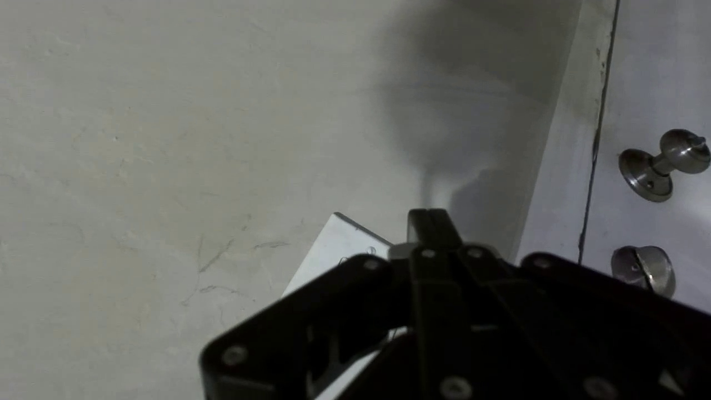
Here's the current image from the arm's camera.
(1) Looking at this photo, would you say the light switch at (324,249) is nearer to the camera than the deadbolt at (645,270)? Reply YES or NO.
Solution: YES
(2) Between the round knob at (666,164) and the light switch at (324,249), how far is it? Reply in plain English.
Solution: Around 371 mm, point to point.
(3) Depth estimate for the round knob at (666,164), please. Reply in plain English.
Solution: Roughly 422 mm from the viewpoint.
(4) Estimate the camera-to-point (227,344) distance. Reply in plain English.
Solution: Its depth is about 89 mm.
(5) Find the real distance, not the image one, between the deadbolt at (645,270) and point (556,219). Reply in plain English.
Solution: About 84 mm.
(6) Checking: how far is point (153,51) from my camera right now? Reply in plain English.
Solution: Roughly 347 mm.
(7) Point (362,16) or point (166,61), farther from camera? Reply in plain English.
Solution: I think point (362,16).
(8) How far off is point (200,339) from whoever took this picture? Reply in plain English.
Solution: Roughly 252 mm from the viewpoint.
